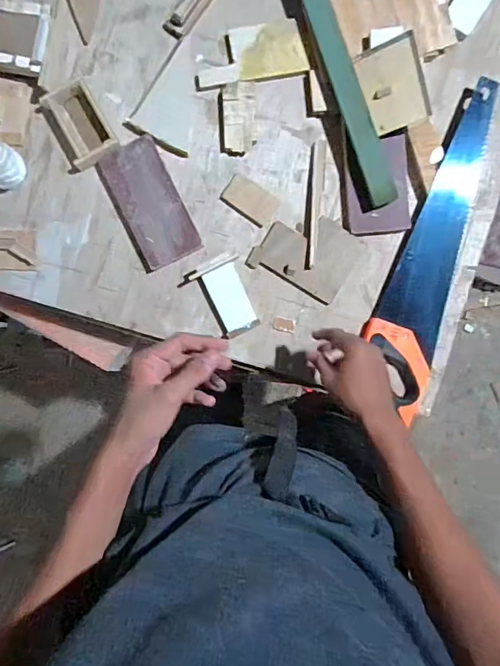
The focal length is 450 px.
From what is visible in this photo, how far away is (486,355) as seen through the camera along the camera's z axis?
4.658ft

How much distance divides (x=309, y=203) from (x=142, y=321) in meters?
0.325

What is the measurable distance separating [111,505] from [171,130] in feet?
1.854

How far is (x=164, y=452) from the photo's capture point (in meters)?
0.520

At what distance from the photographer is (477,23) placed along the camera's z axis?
0.693 metres

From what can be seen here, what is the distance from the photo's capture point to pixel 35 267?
70.7 cm

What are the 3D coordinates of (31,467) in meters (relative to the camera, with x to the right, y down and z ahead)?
(-0.757, 0.463, 1.525)

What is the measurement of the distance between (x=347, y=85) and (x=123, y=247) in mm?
417

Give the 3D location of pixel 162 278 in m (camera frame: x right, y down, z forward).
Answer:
(-0.141, -0.088, 0.712)

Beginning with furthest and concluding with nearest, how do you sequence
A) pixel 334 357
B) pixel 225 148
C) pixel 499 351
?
pixel 499 351
pixel 225 148
pixel 334 357

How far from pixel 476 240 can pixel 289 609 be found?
2.034ft

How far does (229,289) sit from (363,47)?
0.415 meters

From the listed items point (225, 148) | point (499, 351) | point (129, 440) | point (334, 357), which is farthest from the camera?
point (499, 351)

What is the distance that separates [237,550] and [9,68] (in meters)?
0.755

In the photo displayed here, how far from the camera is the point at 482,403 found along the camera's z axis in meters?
1.432

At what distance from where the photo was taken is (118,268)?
2.322 feet

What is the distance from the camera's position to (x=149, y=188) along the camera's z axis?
26.88 inches

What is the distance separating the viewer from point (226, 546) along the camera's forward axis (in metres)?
0.350

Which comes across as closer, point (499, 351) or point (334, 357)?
point (334, 357)

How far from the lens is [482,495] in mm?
1445

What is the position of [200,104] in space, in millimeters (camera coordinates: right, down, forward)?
(-80, -365, 696)

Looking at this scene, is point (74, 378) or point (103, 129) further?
point (74, 378)

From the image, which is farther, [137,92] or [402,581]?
[137,92]
